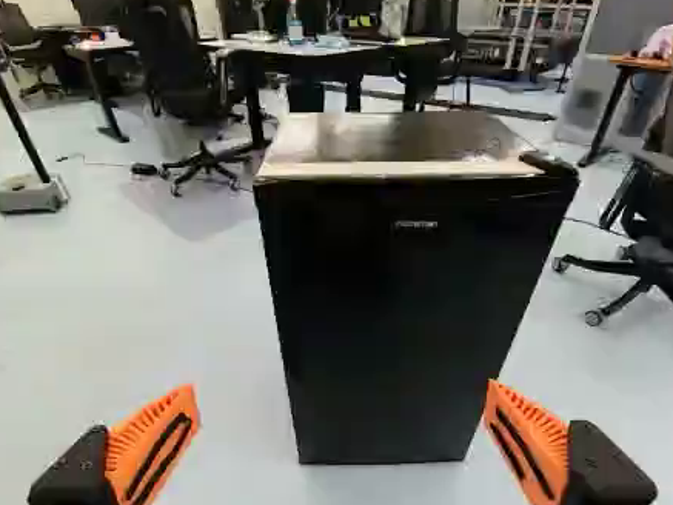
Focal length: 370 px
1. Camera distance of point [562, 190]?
Depth: 55.1 cm.
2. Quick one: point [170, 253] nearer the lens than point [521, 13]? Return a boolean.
True
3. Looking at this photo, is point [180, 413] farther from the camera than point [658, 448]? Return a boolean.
False
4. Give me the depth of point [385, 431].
Close to 86.5 cm.
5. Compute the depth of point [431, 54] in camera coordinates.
Depth: 236.6 cm.
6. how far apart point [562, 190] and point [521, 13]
It comes to 600.3 cm.
